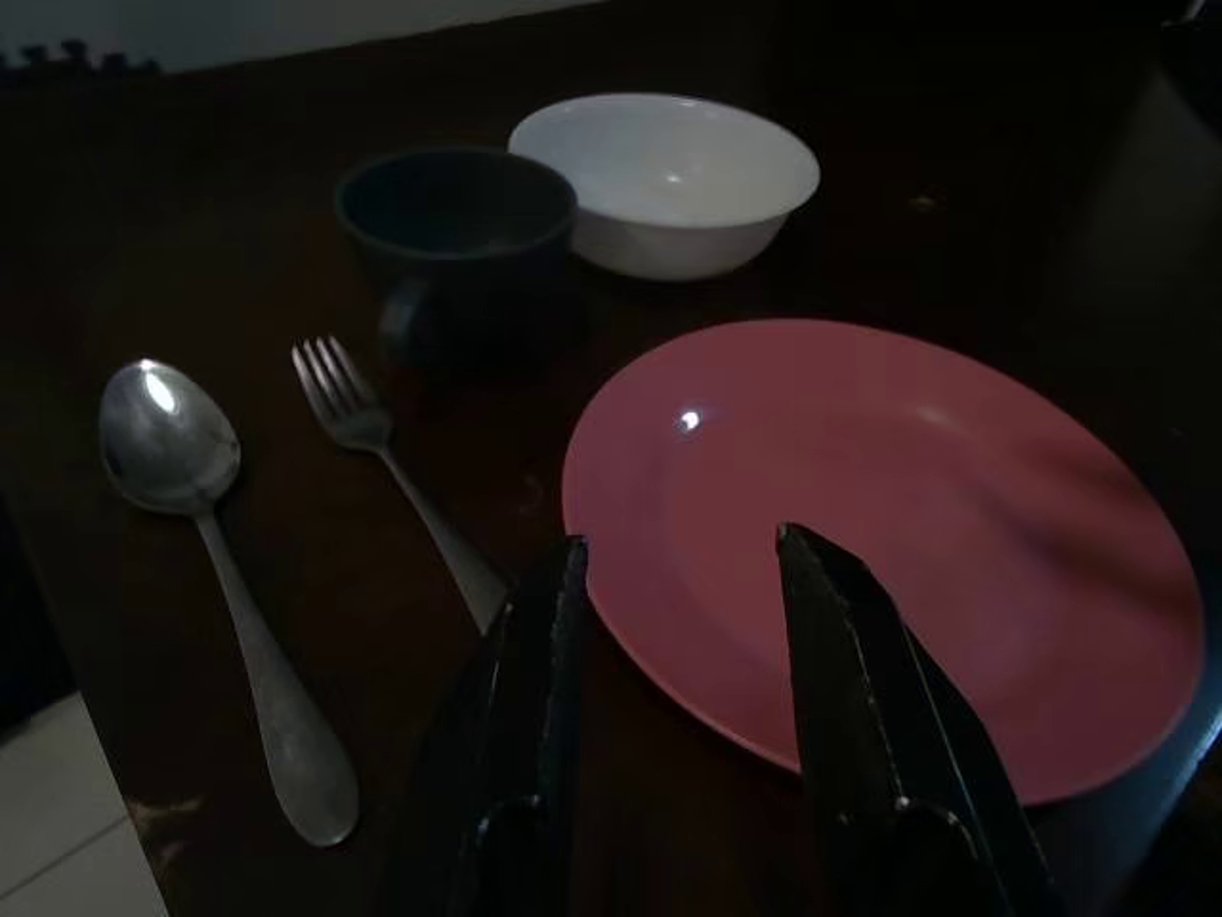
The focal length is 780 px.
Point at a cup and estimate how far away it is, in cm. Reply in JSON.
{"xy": [461, 230], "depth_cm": 36.3}
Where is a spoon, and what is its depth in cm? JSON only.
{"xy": [172, 457], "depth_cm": 28.5}
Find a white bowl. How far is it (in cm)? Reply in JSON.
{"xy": [690, 182], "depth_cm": 44.1}
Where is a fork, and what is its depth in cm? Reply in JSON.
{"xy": [340, 400], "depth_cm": 31.7}
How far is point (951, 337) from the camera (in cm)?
38.8
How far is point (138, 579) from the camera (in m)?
0.263
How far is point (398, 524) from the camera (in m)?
0.281
